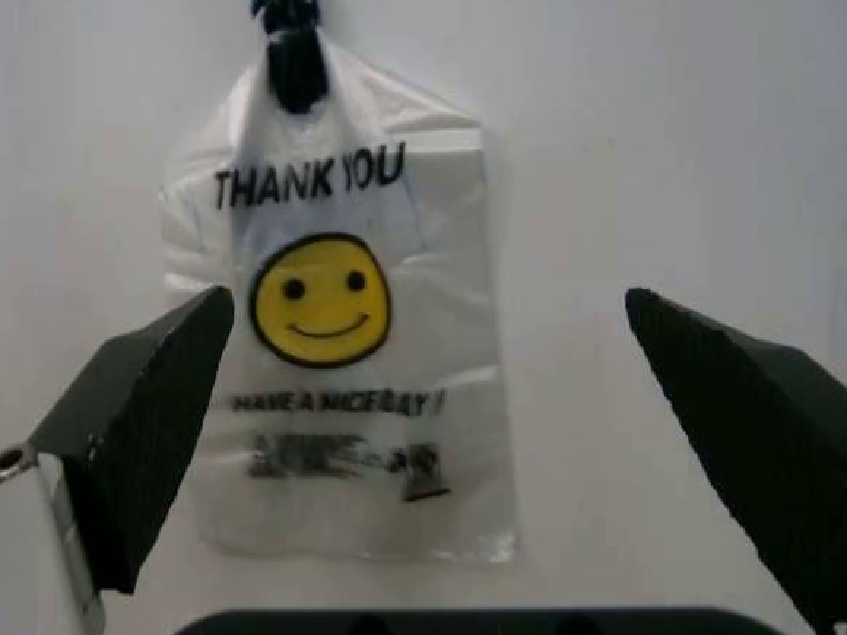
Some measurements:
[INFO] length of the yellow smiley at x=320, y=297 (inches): 4.9
